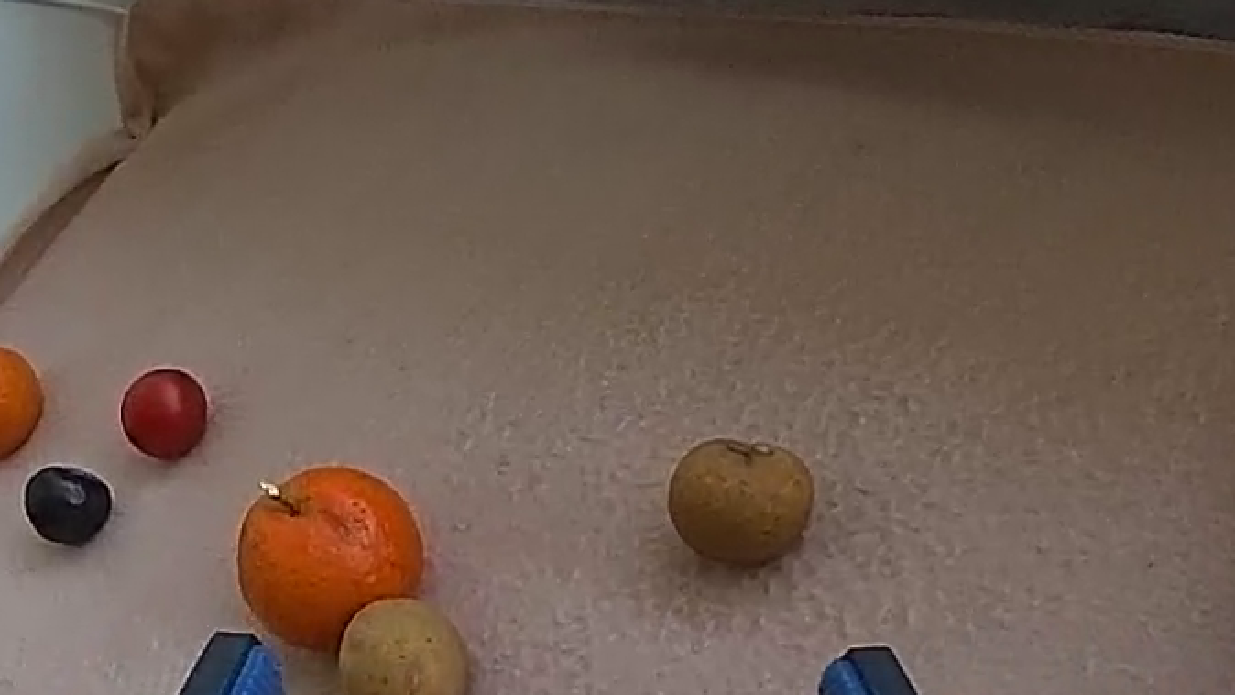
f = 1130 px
Subtracting the camera distance of the brown round fruit seen at [739, 505] from that of the small red fruit seen at [160, 406], is the result negative or positive?
a: negative
b: positive
b: positive
In the camera's view, which way would the brown round fruit seen at [739, 505] need to slide to line up with the small red fruit seen at [160, 406]: left or right?
a: right
b: left
b: left
Gust hitting the small red fruit seen at [160, 406] on its centre-facing side: would it move right or left in the photo?
a: right
b: left
b: left
